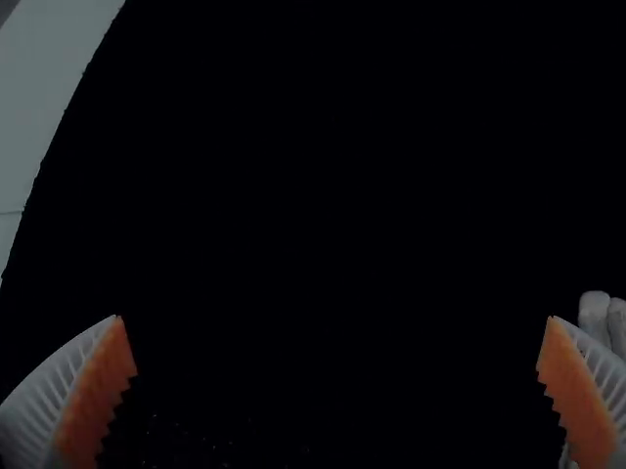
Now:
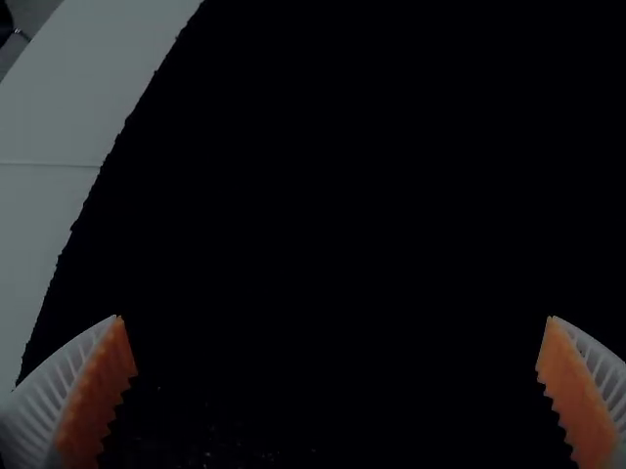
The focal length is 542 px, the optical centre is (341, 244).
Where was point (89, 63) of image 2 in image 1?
[10, 108]
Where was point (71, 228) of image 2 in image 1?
[2, 275]
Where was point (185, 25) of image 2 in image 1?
[91, 58]
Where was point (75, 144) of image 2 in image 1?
[2, 191]
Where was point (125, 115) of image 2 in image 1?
[42, 157]
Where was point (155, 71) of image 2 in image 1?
[65, 109]
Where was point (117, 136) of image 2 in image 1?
[35, 179]
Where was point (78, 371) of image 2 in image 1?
on the gripper
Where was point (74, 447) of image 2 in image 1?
on the gripper
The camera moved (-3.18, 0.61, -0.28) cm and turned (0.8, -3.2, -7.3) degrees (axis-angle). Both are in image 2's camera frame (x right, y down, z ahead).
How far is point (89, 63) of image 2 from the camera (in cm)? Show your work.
Match in image 1: (10, 108)
Lens distortion: too large to triangulate
Depth by eye ≈ 35.2 cm
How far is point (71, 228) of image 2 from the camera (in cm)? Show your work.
Match in image 1: (2, 275)
Lens distortion: too large to triangulate
Depth by eye ≈ 25.8 cm
